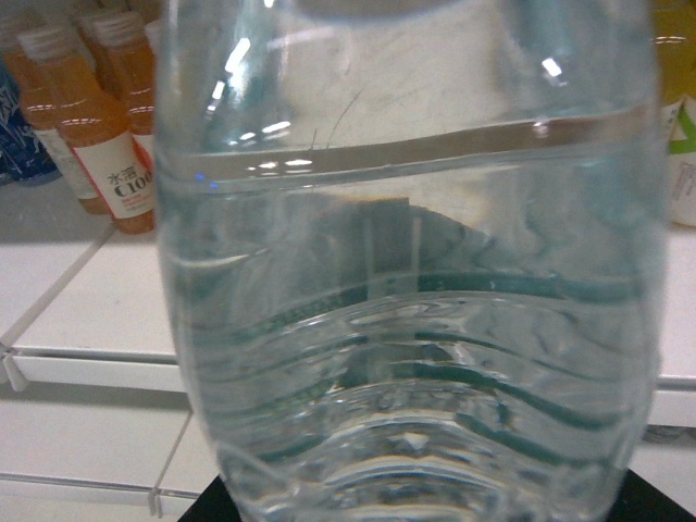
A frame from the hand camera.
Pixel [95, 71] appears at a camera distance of 40 cm.
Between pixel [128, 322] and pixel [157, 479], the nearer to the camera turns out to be pixel [128, 322].
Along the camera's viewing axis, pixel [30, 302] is 42 cm out.
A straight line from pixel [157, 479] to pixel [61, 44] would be 52 cm long.
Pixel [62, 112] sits 42 cm from the camera.
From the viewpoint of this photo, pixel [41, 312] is 41 cm away.
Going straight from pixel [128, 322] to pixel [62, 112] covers 22 cm.
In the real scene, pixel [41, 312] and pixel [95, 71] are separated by 23 cm, point to point.
